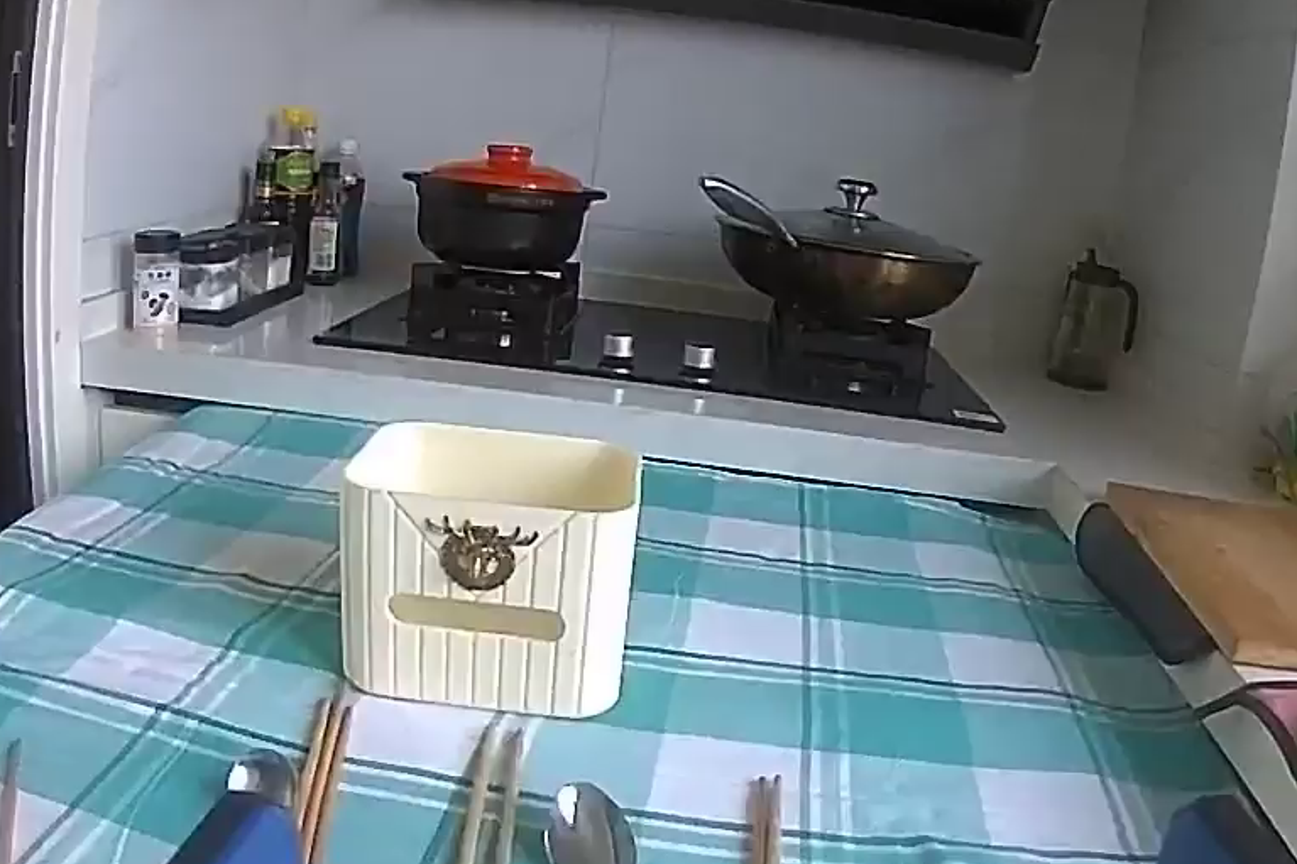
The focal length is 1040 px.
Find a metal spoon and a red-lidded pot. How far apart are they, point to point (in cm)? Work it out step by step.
Metal spoon: at (591, 842), depth ≈ 44.0 cm
Red-lidded pot: at (496, 208), depth ≈ 114.5 cm
Difference across the image ≈ 52.1 cm
Depth difference = 114.5 - 44.0 = 70.5 cm
Straight-line distance = sqrt(difference across the image^2 + depth difference^2) = sqrt(52.1^2 + 70.5^2) = 87.7 cm
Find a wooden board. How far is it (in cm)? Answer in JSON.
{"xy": [1286, 599], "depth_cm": 65.9}
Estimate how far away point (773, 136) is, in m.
1.443
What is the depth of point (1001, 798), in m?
0.540
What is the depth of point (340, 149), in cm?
139.2
